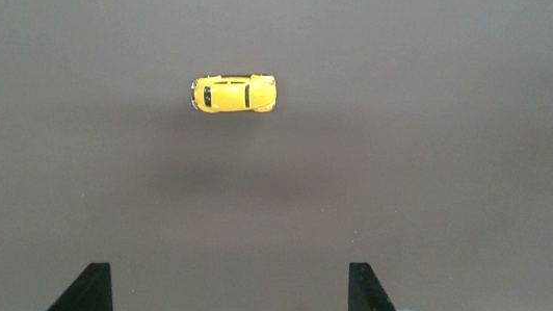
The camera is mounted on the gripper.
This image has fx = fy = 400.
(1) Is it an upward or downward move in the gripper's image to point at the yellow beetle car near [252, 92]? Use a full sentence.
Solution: Aiming the end effector at the yellow beetle car near [252, 92] requires, in the camera image, a move up.
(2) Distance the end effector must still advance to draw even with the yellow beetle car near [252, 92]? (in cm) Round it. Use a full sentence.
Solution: To be level with the yellow beetle car near [252, 92], the gripper must still advance 35 cm.
